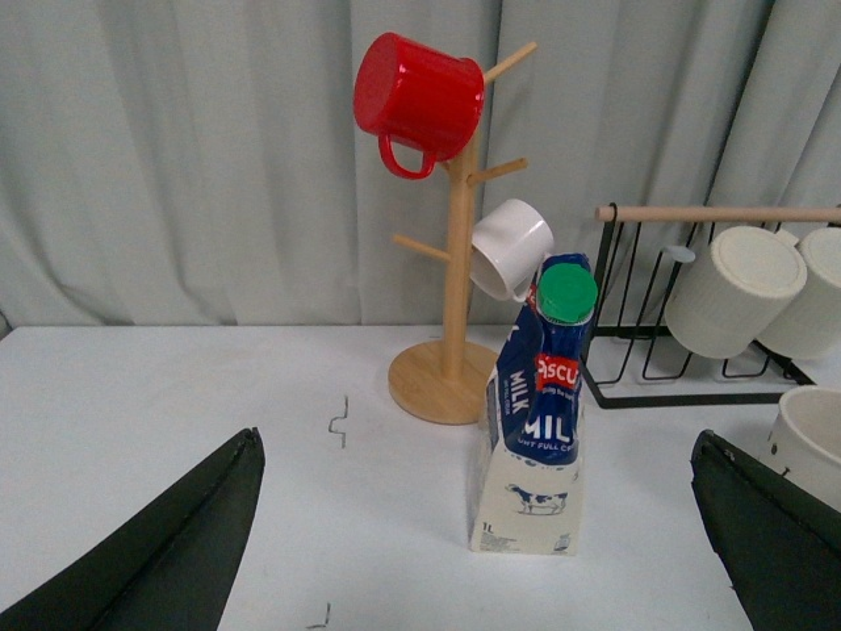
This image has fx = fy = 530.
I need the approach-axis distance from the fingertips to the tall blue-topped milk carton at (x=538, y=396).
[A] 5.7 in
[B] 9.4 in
[A] 5.7 in
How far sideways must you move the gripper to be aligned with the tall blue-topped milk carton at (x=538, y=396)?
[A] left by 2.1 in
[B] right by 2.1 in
[B] right by 2.1 in
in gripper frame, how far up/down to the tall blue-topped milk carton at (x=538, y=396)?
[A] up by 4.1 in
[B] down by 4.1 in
[B] down by 4.1 in
